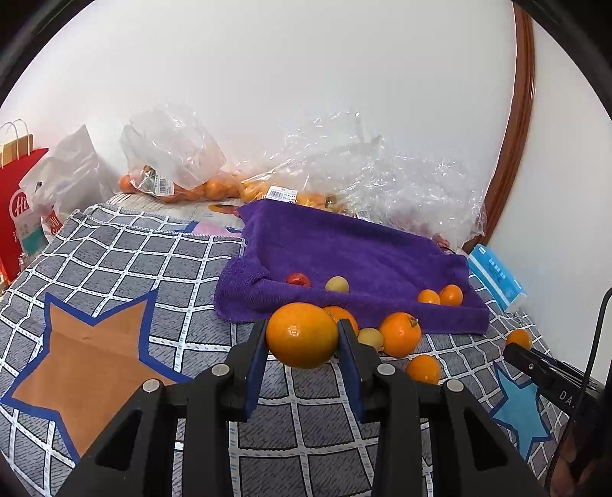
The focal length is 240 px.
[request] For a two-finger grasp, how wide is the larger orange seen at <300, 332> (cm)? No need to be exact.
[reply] Probably around 3 cm.
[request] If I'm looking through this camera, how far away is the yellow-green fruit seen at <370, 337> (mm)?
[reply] Approximately 187 mm.
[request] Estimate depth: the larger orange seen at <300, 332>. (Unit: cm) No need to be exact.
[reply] Looks like 10 cm.
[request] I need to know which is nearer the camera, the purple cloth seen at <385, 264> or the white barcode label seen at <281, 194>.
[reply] The purple cloth, I think.
